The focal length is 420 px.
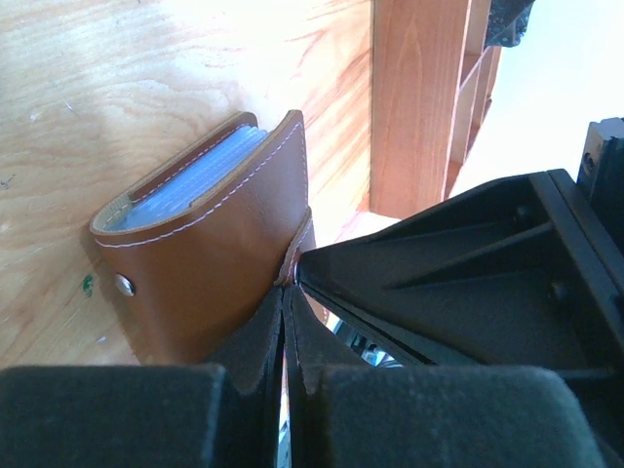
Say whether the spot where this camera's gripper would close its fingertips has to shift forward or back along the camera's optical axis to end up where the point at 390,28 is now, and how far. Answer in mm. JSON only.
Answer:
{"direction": "forward", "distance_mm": 88}

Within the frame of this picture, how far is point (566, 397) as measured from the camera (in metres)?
0.034

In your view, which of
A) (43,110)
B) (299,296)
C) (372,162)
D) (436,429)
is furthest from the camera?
(372,162)

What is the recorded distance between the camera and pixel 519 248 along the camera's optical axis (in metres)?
0.116

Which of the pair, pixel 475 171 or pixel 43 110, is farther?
pixel 475 171

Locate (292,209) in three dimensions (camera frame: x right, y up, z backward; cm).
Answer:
(-0.7, 0.8, -14.0)

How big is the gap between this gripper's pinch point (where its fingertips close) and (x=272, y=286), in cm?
1.6

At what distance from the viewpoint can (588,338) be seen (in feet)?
0.318

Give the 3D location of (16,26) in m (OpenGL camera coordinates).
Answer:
(-0.053, 0.037, -0.071)

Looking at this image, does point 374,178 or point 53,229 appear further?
point 374,178

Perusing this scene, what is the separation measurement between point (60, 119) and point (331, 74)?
0.435ft

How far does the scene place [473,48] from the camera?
0.304 meters

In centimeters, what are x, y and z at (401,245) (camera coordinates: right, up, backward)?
(2.9, -0.4, -13.9)

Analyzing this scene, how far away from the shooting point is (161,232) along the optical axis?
91mm

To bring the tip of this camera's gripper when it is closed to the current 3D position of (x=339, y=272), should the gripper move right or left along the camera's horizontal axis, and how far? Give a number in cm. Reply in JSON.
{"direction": "right", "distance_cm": 1.9}

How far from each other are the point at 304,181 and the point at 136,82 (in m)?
0.065

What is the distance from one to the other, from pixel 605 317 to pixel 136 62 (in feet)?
0.383

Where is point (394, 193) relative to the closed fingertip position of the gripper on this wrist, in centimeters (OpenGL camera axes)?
(6.6, 4.8, -14.6)

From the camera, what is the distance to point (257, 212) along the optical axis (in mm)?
119

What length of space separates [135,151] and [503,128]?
21.63 inches

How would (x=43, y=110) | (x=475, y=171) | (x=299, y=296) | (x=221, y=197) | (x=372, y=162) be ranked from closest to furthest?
1. (x=43, y=110)
2. (x=221, y=197)
3. (x=299, y=296)
4. (x=372, y=162)
5. (x=475, y=171)

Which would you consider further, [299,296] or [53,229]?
[299,296]

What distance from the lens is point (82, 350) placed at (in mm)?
101

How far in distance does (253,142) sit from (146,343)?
0.069 m

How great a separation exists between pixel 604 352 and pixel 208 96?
0.380ft

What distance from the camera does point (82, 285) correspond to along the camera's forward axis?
3.79 inches

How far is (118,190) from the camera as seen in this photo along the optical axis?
10.0 centimetres
